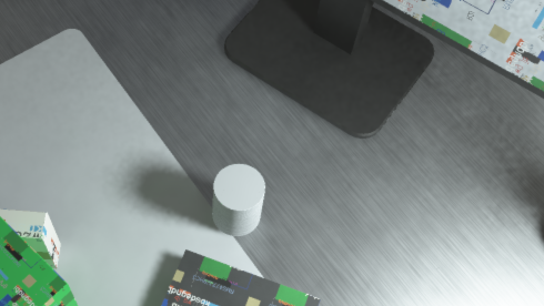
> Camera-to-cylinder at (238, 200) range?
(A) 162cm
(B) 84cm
B
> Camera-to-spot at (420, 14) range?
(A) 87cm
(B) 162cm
A
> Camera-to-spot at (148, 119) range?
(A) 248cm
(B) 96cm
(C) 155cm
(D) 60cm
B
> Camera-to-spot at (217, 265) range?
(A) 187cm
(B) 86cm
B
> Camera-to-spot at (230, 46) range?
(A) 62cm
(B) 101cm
B
